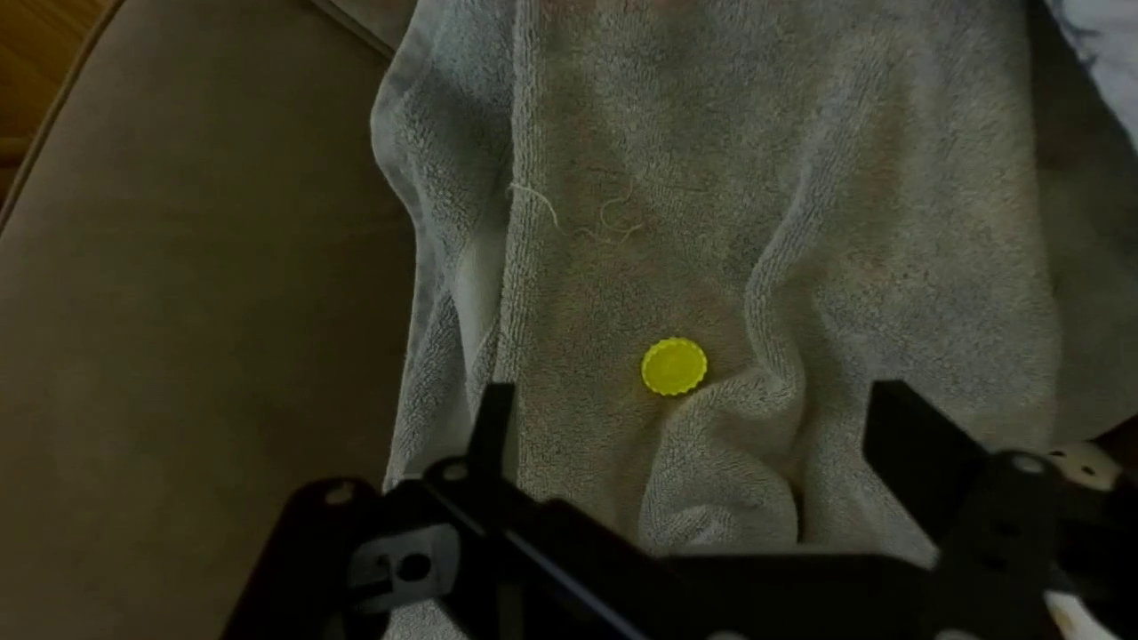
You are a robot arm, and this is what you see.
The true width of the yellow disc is 0.031 meters.
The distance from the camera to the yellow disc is 0.313 meters.
